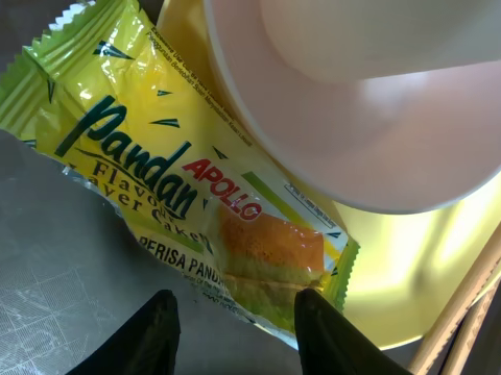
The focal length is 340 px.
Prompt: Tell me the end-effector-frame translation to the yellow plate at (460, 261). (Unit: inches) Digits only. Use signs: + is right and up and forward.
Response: [4.2, -1.1, 2.2]

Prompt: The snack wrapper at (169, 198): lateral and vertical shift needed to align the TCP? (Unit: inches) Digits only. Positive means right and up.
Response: [-0.7, 1.0]

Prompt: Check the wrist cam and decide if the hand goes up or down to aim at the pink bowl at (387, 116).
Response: up

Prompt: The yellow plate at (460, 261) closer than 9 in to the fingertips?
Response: Yes

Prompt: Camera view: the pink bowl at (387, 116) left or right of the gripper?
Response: right

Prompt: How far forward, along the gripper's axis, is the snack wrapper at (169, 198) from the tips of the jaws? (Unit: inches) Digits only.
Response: 0.6

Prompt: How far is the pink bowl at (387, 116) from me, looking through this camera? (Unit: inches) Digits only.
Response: 5.3

